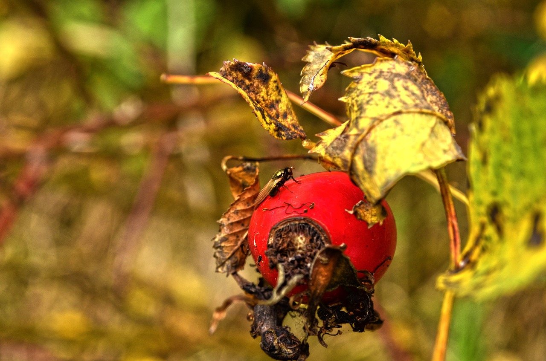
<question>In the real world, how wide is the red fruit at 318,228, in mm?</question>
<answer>approx. 20 millimeters</answer>
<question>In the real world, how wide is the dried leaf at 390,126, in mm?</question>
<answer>approx. 17 millimeters</answer>
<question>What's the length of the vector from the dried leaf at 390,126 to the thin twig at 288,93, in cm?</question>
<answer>approx. 3 centimeters</answer>
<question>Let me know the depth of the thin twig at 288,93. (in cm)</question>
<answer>approx. 11 centimeters</answer>
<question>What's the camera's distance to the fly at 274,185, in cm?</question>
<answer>approx. 10 centimeters</answer>
